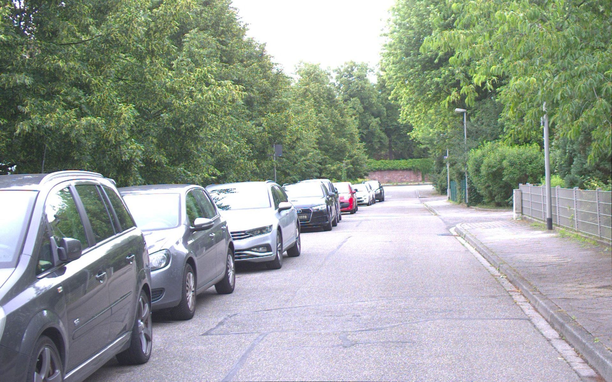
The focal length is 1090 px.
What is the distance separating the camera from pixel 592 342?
30.1ft

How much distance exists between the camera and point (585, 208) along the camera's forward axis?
21772 millimetres

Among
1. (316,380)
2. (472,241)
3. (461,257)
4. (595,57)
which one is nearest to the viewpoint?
(316,380)

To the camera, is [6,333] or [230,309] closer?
[6,333]

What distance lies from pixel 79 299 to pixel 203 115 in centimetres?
1418

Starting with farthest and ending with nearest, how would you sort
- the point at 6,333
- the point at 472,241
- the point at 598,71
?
the point at 472,241, the point at 598,71, the point at 6,333

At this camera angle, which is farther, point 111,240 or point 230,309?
point 230,309

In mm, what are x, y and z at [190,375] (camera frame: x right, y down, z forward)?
(-875, 1451, 8448)

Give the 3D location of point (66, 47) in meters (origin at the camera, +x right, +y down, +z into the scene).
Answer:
(-4.12, -2.41, 18.93)

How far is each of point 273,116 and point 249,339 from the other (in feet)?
120

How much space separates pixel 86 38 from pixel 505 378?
51.2ft

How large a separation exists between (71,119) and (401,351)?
10.2m

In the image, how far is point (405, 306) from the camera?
12214 mm

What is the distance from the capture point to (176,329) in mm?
11205

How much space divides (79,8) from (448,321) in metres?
10.3

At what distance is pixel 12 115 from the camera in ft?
61.8

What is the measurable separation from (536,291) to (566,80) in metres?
2.51

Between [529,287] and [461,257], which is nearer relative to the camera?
[529,287]

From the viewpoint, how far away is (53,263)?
6.91m

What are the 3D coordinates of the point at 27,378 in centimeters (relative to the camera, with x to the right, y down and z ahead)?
(-149, 103, 589)

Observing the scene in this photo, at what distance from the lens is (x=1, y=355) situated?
584 cm

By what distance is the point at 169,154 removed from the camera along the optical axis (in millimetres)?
20756

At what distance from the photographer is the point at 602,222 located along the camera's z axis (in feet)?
65.6
